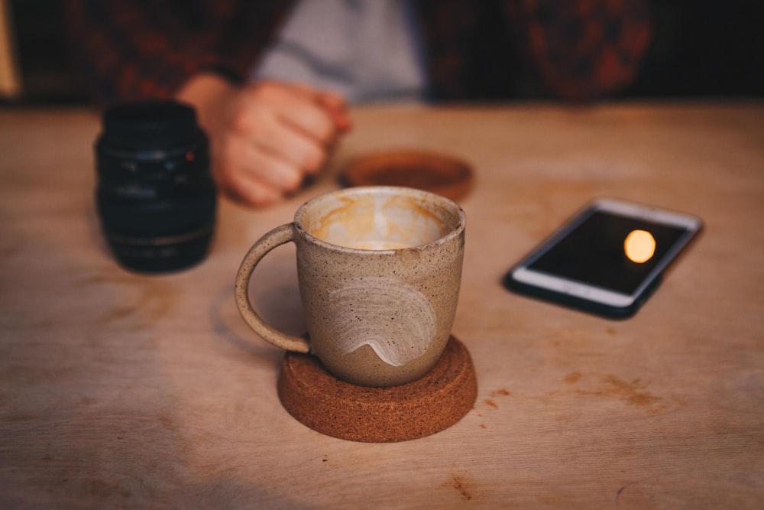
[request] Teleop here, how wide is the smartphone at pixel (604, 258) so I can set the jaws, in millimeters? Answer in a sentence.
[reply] The smartphone at pixel (604, 258) is roughly 78 mm across.
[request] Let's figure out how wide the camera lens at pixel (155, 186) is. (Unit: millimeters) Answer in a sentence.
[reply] Edge to edge, the camera lens at pixel (155, 186) spans 73 mm.
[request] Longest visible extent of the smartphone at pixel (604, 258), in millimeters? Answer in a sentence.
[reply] The actual length of the smartphone at pixel (604, 258) is close to 131 mm.
